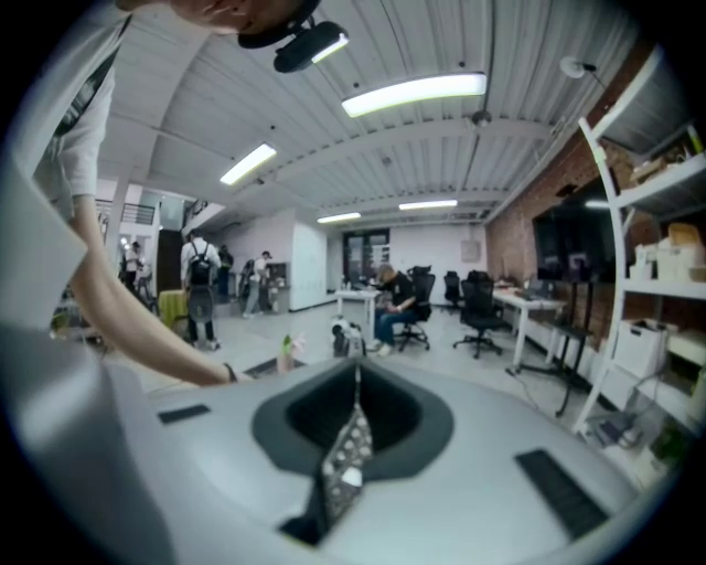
the point at (261, 343) depth (from camera): 2.19 meters
the point at (388, 324) depth (from camera): 1.96 meters
the point at (377, 149) depth (from camera): 2.09 meters
the point at (445, 273) depth (from camera): 4.59 meters
the point at (246, 187) depth (from camera): 2.87 meters
the point at (236, 349) depth (from camera): 1.90 meters
sensor-to-point at (318, 153) distance: 2.10 meters
the point at (246, 187) ↔ the point at (318, 153) distance: 1.94 meters
